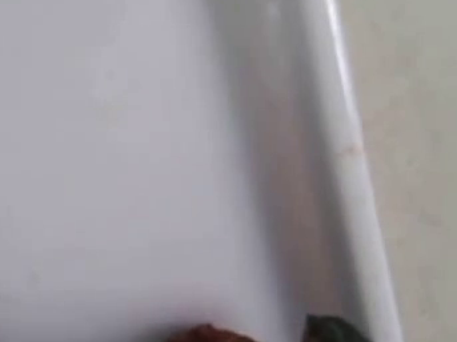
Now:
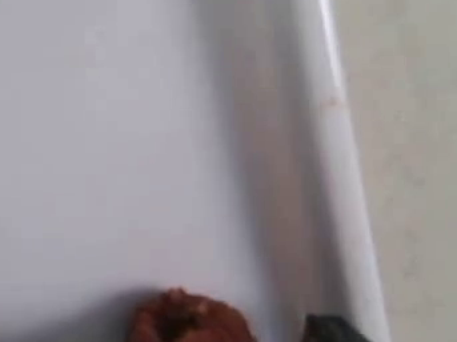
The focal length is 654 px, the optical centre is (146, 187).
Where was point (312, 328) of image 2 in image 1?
on the gripper
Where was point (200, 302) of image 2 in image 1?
[228, 337]
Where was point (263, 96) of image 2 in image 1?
[284, 143]
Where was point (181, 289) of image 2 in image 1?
[210, 325]
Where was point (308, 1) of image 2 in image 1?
[325, 57]
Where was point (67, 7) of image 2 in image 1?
[103, 65]
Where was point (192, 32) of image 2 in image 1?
[217, 85]
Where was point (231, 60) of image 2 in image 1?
[253, 110]
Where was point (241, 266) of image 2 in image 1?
[265, 303]
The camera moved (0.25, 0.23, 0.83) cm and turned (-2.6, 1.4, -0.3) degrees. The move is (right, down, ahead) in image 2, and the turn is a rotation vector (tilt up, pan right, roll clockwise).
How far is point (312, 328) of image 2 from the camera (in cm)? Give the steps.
Same point in image 1: it moves with the camera, so can't triangulate
Depth ≈ 11.2 cm
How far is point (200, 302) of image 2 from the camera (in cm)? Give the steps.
Same point in image 1: (228, 337)
Lens distortion: small
With the camera's turn undone = (228, 337) rotated by (2.6, -1.4, 0.3) degrees = (210, 306)
Disparity in x = 210 - 200 = 10 px
Pixels from centre = 210 - 146 = 64 px
Depth = (focal length · move right - pixels from centre · move ahead) / disparity = (654 · 0.25 - 64 · 0.83) / 10 = (163.5 - 53.12) / 10 = 110.38 / 10 = 11.0 cm
